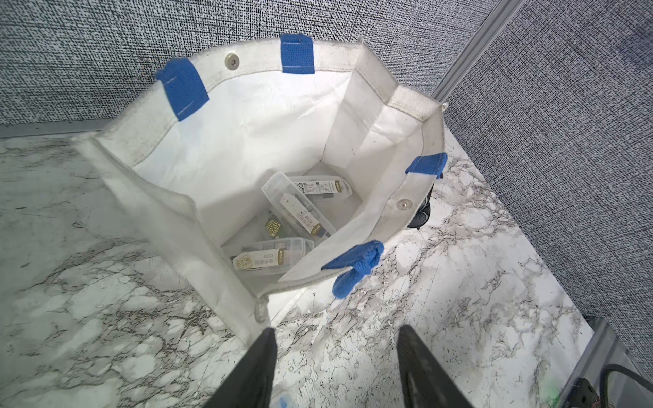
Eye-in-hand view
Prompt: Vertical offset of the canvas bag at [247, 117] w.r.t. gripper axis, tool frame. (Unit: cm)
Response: up 5.4

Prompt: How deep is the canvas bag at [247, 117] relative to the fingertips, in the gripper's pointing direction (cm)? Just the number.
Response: 23.5

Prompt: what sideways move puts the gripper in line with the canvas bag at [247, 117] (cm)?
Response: left 10.6

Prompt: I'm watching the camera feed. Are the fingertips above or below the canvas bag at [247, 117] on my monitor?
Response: below

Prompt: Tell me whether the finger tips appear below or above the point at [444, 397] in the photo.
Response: above

